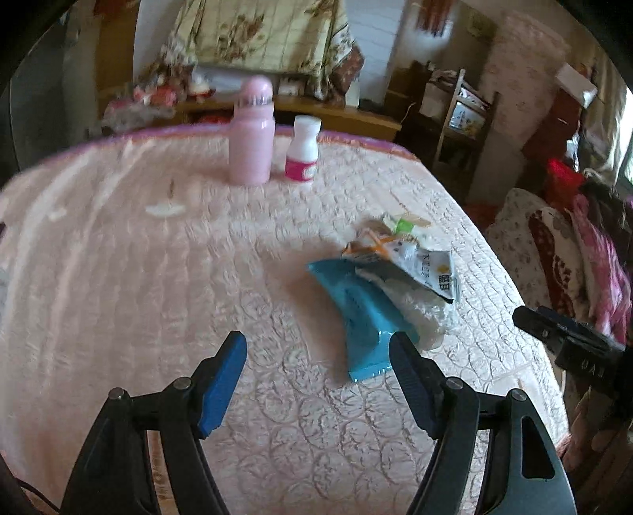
* **camera depth of the point at (483, 390) (m):** 0.190
* **straight-line distance the quilted pink tablecloth @ (158, 297) to the blue wrapper @ (358, 317) (m):** 0.189
* **the quilted pink tablecloth @ (158, 297) or the pink bottle @ (253, 143) nearer camera:** quilted pink tablecloth
* **camera range gap the point at (309, 166) over the blue wrapper @ (358, 317) (m):** 0.142
* **camera depth of the small white bottle @ (303, 153) (m):** 0.327
* **the point at (243, 234) range from camera (m):** 0.275
